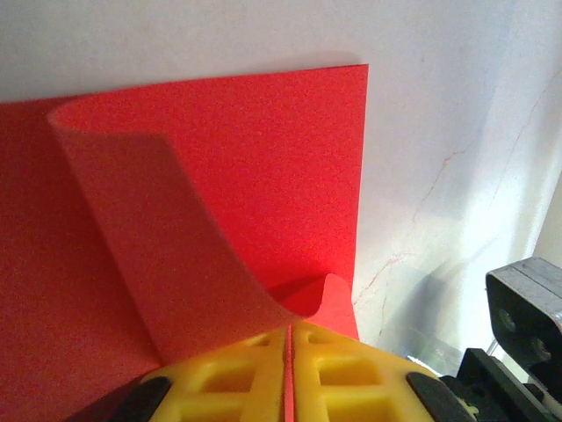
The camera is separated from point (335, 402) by 5.8 cm.
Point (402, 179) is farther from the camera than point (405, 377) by 5.7 cm.
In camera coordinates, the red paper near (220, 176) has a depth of 6.3 cm.
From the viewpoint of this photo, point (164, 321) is 6.2 cm away.
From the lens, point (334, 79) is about 7.8 cm away.
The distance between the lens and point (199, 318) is 6.7 cm.
